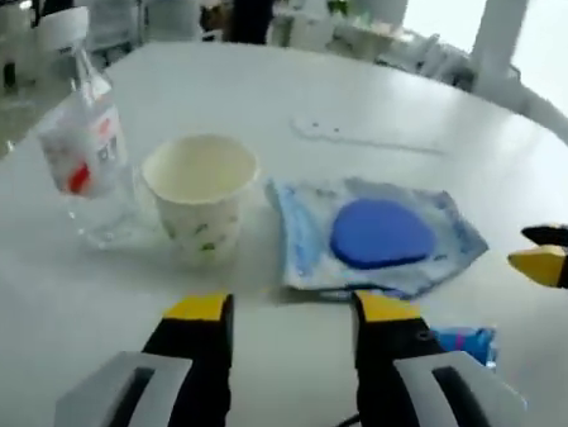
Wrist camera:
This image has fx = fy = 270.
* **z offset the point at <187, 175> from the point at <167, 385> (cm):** 11.5
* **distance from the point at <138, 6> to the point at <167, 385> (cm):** 274.8
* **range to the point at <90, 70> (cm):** 11.3
